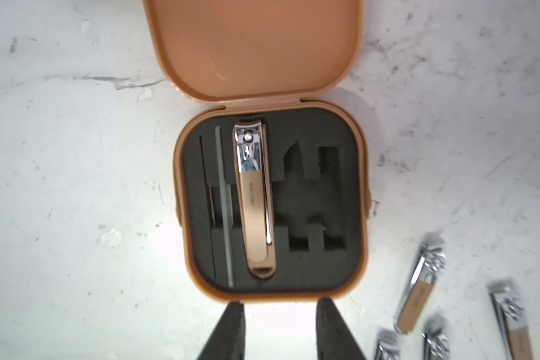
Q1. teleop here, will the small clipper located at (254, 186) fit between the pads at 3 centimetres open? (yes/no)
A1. yes

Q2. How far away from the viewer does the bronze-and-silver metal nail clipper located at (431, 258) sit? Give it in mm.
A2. 156 millimetres

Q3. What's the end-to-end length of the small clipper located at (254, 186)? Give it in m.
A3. 0.088 metres

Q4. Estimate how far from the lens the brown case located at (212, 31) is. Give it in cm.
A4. 14.1 centimetres

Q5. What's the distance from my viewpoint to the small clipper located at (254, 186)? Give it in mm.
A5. 150 millimetres

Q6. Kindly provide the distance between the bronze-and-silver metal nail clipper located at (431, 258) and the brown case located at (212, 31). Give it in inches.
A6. 6.7 inches

